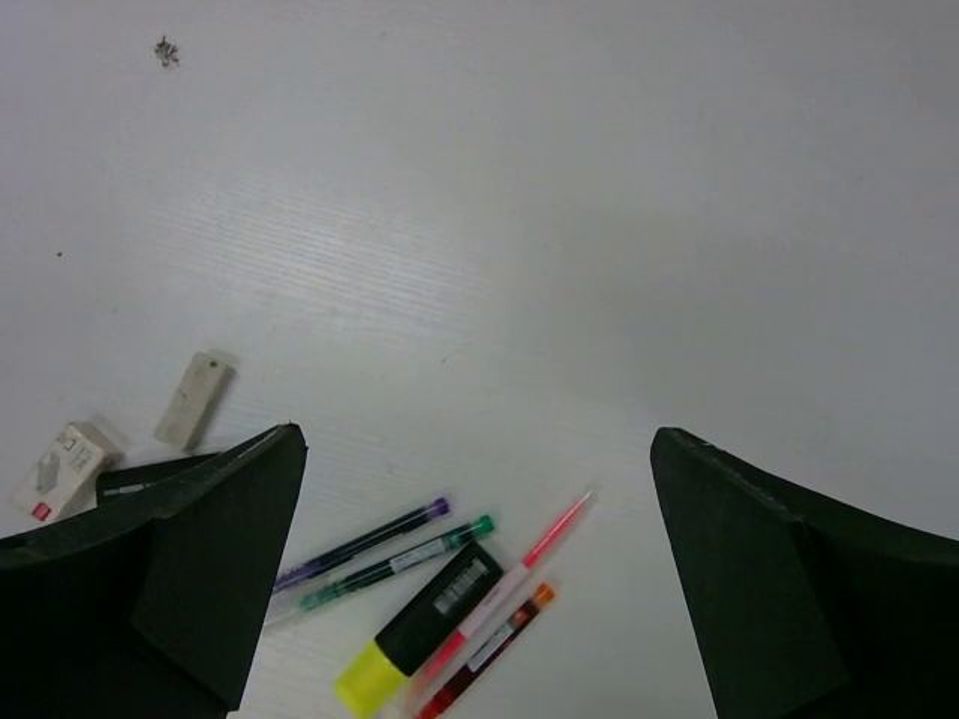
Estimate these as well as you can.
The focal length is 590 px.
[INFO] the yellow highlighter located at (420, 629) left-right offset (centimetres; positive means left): 2.8
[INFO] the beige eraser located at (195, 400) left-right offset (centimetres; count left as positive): 15.7
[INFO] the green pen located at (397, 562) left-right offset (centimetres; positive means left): 4.1
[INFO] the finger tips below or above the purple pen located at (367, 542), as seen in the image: above
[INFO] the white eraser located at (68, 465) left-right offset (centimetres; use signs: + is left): 22.5
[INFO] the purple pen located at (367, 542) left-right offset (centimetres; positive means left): 5.8
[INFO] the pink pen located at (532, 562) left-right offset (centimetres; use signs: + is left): -3.1
